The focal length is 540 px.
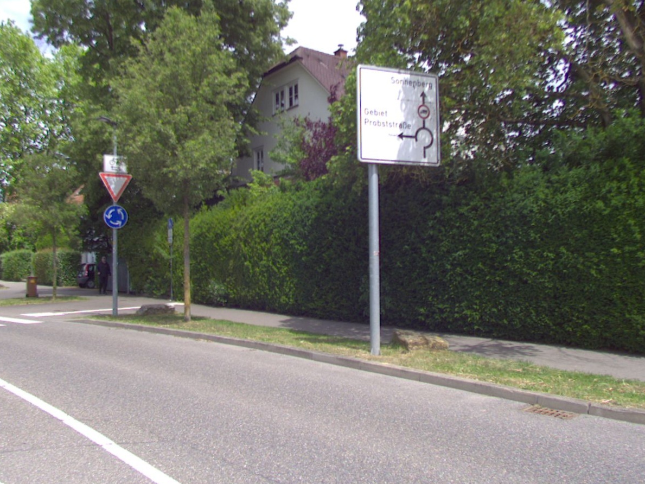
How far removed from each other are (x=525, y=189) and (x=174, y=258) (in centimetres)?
1399

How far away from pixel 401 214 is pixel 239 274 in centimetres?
677

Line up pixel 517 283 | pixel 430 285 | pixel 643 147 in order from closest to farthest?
pixel 643 147
pixel 517 283
pixel 430 285

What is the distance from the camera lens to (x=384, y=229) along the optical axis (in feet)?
42.2

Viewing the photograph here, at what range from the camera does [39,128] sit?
45.6 meters

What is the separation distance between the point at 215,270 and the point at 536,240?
11.3 m

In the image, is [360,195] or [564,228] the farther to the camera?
[360,195]

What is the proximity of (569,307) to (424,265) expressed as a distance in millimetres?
3061

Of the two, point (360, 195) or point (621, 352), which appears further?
point (360, 195)

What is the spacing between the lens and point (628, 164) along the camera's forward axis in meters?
9.71

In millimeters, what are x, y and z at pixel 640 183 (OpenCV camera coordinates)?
(5192, -926, 9320)

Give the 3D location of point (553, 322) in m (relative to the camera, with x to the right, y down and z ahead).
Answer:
(4.16, 1.41, 10.15)

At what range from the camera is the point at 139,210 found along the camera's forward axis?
77.8 ft

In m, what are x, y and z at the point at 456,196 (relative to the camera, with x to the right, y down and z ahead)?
(2.87, -0.95, 11.94)

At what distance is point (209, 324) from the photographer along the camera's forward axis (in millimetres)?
13033

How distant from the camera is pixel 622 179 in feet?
31.5

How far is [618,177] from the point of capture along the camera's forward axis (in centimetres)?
969

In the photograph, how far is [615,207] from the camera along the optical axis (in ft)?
30.9

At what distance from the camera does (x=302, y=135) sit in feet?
53.5

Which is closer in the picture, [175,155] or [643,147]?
[643,147]

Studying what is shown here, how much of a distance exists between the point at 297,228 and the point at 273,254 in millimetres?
1277

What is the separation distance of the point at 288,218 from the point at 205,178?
3.25m

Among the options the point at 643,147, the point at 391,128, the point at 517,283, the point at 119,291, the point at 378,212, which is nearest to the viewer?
the point at 391,128
